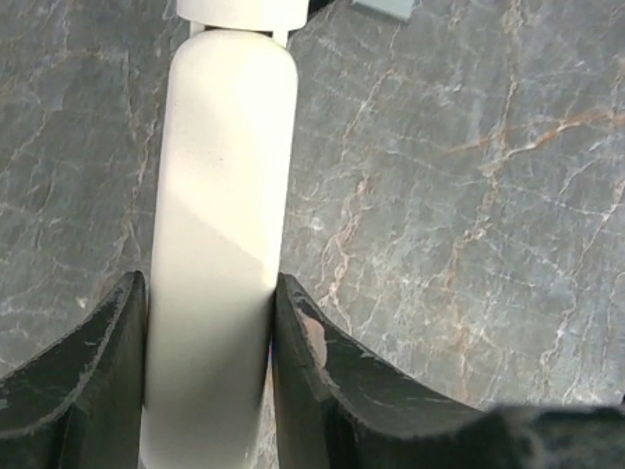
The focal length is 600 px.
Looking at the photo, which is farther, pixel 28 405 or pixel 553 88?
pixel 553 88

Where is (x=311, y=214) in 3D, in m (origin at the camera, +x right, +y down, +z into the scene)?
(-0.001, -0.008, 0.246)

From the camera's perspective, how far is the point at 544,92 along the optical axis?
0.923 ft

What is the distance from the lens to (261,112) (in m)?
0.125

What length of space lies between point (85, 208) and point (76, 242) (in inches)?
0.52

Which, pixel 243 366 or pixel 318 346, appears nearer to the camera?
pixel 318 346

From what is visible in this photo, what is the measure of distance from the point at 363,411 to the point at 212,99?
75mm

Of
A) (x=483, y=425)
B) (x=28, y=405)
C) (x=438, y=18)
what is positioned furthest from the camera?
(x=438, y=18)

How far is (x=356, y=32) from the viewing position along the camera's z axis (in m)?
0.259

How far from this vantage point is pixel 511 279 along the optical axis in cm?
26.8

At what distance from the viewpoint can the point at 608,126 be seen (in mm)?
289

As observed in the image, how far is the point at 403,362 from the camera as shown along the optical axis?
251 mm

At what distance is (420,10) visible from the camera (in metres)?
0.268

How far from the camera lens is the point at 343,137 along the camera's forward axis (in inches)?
9.95

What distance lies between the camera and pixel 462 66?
27.1cm

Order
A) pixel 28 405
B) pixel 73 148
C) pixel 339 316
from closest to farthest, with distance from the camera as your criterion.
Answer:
pixel 28 405
pixel 73 148
pixel 339 316

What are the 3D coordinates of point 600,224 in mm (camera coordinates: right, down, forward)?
(123, -5, 283)

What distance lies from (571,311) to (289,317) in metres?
0.196

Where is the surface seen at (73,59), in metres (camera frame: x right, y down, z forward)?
(-0.094, -0.069, 0.224)

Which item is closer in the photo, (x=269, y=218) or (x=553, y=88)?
(x=269, y=218)

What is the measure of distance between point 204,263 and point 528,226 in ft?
0.608

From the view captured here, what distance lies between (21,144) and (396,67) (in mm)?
158

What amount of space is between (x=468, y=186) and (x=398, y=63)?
60 mm
